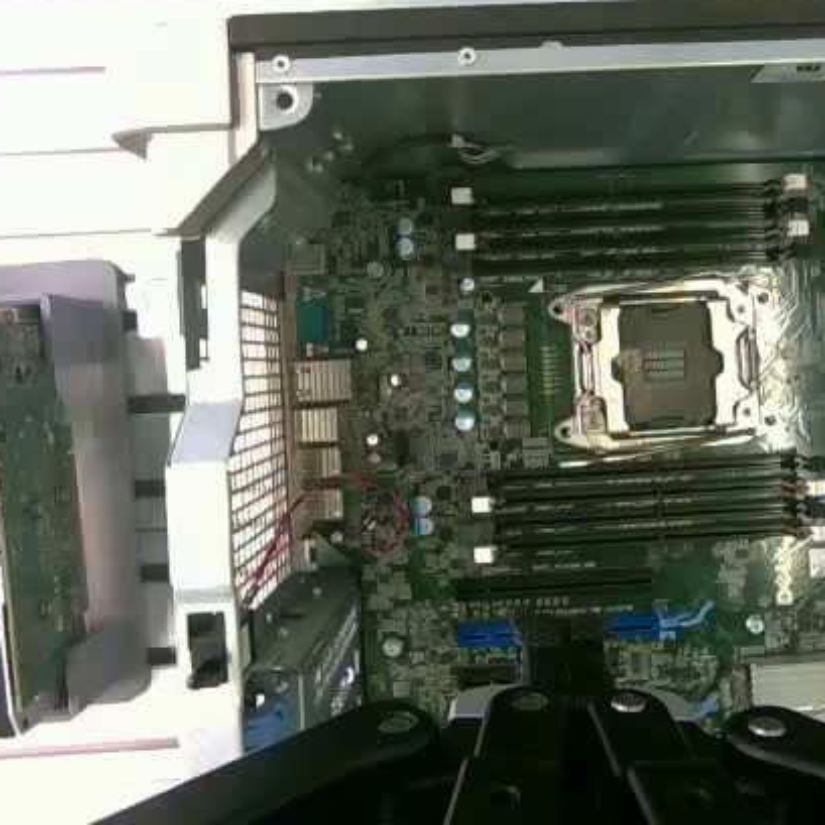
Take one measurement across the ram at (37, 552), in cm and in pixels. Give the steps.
Actual span ≈ 16.5 cm
Endpoints: (19, 305), (50, 712)
Span in the image = sqrt((50 - 19)^2 + (712 - 305)^2) = 408 px
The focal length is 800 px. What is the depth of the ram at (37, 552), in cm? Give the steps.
Distance from the camera = focal length * actual span / span in the image = 800 * 16.5 / 408 = 32.4 cm
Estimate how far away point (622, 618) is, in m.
0.358
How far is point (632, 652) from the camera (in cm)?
36.1
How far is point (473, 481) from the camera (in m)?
0.346
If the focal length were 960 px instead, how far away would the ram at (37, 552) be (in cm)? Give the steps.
Distance from the camera = focal length * actual span / span in the image = 960 * 16.5 / 408 = 38.8 cm
